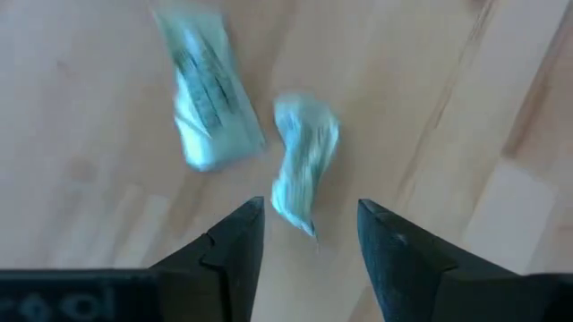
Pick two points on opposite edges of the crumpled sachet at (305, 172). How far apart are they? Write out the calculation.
Physical span ≈ 5.8 cm
Edge pixels: (304, 231), (307, 94)
Apparent span = √((307 − 304)² + (231 − 94)²) = 137 px
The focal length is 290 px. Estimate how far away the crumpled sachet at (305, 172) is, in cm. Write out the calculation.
Depth = focal length × physical span ÷ apparent span = 290 × 5.8 ÷ 137 = 12.3 cm
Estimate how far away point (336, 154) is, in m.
0.126
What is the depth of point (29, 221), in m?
0.105
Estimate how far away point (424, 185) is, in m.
0.136
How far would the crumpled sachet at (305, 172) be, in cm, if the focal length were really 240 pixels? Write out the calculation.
Depth = focal length × physical span ÷ apparent span = 240 × 5.8 ÷ 137 = 10.2 cm
